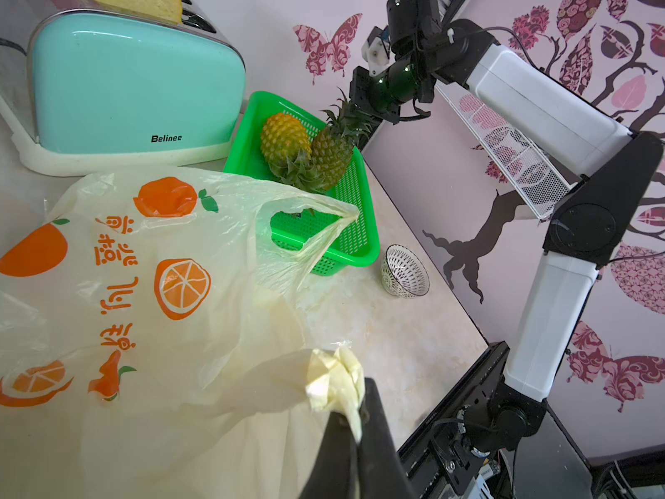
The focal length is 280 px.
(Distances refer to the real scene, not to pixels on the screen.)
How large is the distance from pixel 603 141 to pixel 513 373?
279mm

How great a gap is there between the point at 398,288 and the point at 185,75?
0.454m

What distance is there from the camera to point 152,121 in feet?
1.268

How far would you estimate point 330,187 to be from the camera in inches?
23.56

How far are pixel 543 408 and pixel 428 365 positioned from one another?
196 millimetres

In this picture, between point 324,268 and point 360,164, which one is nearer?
point 324,268

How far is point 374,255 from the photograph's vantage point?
46.3cm

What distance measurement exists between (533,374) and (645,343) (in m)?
0.404

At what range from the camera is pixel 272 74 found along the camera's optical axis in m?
0.674

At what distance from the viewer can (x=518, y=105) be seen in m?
0.311

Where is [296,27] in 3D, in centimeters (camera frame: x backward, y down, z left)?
(-61.4, -46.5, 7.8)

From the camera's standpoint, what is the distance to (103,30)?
0.951 ft

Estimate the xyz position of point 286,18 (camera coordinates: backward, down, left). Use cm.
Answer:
(-59.3, -46.5, 9.8)

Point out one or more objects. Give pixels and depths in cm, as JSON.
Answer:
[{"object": "pineapple", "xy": [333, 155], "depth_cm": 58.1}, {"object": "toaster", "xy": [136, 77], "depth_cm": 33.6}]

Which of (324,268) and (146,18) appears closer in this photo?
(146,18)

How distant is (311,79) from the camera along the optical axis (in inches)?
28.68

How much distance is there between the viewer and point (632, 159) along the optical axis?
25.0cm

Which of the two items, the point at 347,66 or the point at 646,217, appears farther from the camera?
the point at 347,66
